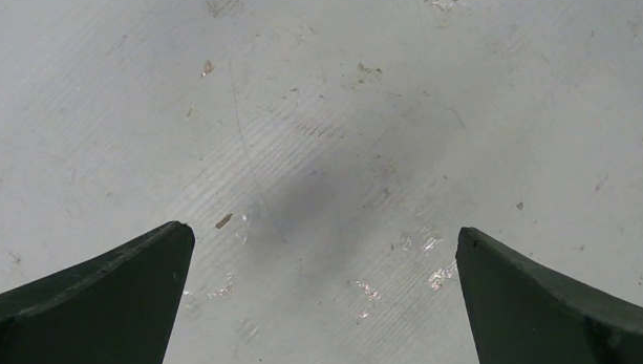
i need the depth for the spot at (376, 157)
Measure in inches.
Estimated at 11.0 inches.
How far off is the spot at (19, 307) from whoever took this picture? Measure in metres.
Looks like 0.080 metres.
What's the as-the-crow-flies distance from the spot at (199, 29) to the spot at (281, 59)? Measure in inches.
About 2.0 inches, straight-line.
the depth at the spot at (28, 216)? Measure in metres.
0.275 metres or so.
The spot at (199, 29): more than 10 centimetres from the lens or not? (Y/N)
Y
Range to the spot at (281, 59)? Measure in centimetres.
Roughly 27.8 centimetres.
